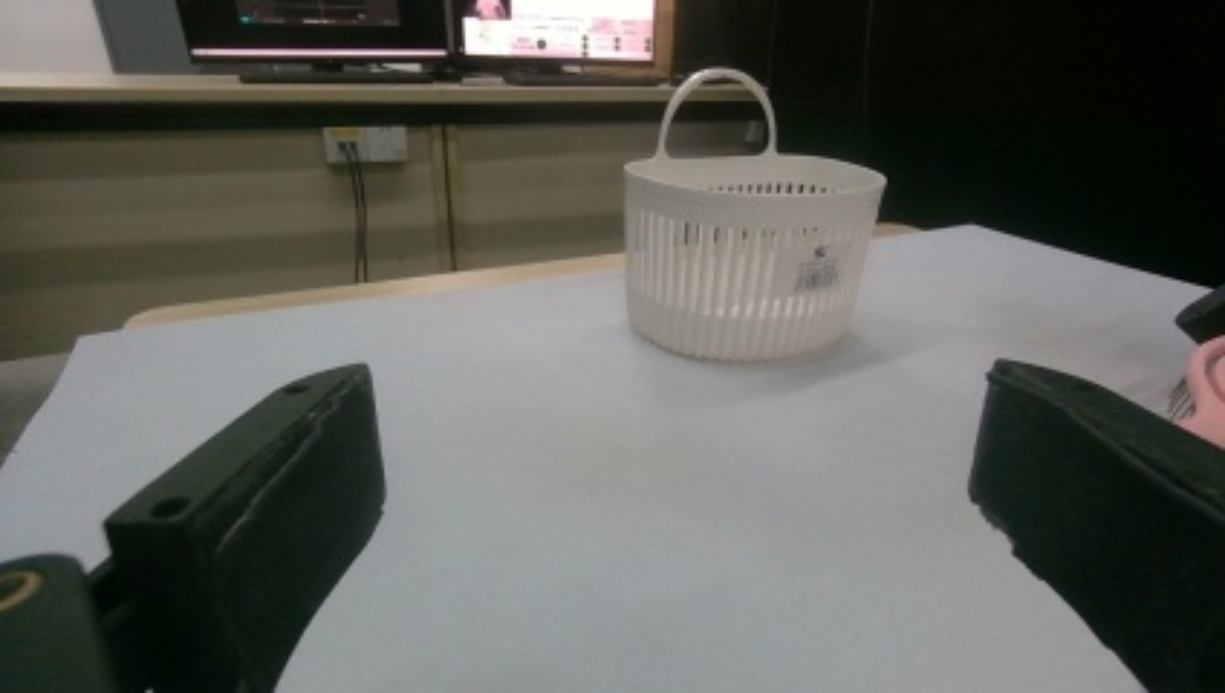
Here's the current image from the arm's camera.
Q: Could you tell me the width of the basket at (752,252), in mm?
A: 143 mm
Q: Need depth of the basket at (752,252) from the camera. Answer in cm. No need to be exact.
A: 33 cm
